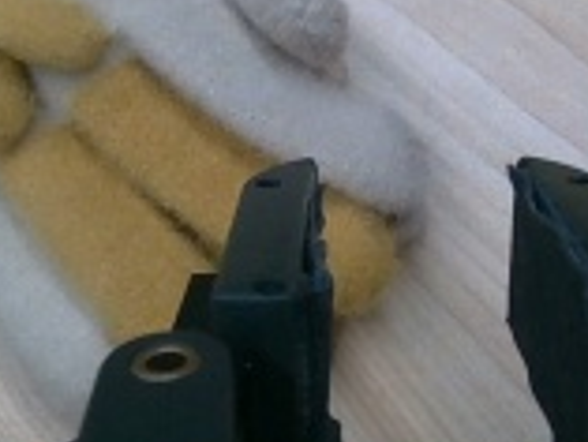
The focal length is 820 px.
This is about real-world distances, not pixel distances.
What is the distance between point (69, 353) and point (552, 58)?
119mm

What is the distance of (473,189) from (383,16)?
0.049 metres

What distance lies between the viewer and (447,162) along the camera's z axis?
17.1 cm

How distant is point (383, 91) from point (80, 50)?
0.065m

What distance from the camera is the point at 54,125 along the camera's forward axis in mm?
164

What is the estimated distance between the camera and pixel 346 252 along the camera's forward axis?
5.46 inches

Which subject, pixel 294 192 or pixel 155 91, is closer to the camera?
pixel 294 192

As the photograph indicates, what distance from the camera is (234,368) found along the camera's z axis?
0.074 m

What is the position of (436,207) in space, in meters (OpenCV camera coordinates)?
(0.030, -0.003, 0.167)

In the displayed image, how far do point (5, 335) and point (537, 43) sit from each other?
0.425ft

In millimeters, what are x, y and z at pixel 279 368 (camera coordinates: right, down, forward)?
(-1, 13, 75)

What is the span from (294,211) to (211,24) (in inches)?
3.24

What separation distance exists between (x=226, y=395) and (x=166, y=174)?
97mm

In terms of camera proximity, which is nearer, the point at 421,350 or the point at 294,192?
the point at 294,192

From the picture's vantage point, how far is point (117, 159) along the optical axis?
0.528ft

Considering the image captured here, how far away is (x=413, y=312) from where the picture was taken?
0.160 metres

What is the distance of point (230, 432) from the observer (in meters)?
0.062

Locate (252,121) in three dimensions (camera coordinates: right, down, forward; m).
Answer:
(-0.008, -0.019, 0.157)

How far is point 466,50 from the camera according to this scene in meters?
0.181

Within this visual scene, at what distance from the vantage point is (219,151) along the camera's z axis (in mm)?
157

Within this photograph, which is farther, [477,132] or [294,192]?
[477,132]
